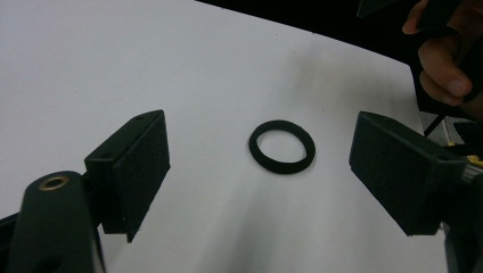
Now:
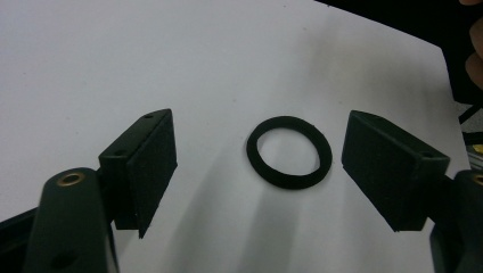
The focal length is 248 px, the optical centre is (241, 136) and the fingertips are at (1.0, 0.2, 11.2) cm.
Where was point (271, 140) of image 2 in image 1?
[268, 139]
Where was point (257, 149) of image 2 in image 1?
[257, 145]
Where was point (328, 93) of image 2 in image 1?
[313, 103]
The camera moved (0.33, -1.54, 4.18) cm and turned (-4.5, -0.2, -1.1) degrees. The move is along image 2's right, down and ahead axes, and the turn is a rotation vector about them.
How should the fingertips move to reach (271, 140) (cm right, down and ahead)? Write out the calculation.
Match in image 1: (268, 139)
Lens distortion: small
Without the rotation = (268, 139) rotated by (4.5, 0.2, 1.1) degrees = (269, 120)
Shift in y = 120 - 140 = -20 px
Pixels from centre = 120 - 136 = -16 px
Depth = (focal length · move down - pixels from centre · move ahead) / shift = (248 · (-1.54) - (-16) · 4.18) / (-20) = (-381.92 - (-66.88)) / (-20) = -315.04 / (-20) = 15.8 cm
Right of the camera = (x - centre x) · depth / focal length = (271 - 241) · 15.8 / 248 = 1.9 cm
Down from the camera = (y - centre y) · depth / focal length = (140 - 136) · 15.8 / 248 = 0.3 cm
Offset = (right, down, depth) - fingertips = (1.9, 0.3, 15.8) - (1.0, 0.2, 11.2) = (0.9, 0.1, 4.6) cm
Between the fingers? no
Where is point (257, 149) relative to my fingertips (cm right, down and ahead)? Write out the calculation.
Match in image 1: (257, 145)
Lens distortion: small
Without the rotation = (257, 145) rotated by (4.5, 0.2, 1.1) degrees = (258, 126)
Shift in y = 126 - 149 = -23 px
Pixels from centre = 126 - 136 = -10 px
Depth = (focal length · move down - pixels from centre · move ahead) / shift = (248 · (-1.54) - (-10) · 4.18) / (-23) = (-381.92 - (-41.8)) / (-23) = -340.12 / (-23) = 14.8 cm
Right of the camera = (x - centre x) · depth / focal length = (257 - 241) · 14.8 / 248 = 1.0 cm
Down from the camera = (y - centre y) · depth / focal length = (149 - 136) · 14.8 / 248 = 0.8 cm
Offset = (right, down, depth) - fingertips = (1.0, 0.8, 14.8) - (1.0, 0.2, 11.2) = (0.0, 0.6, 3.6) cm
Between the fingers? no
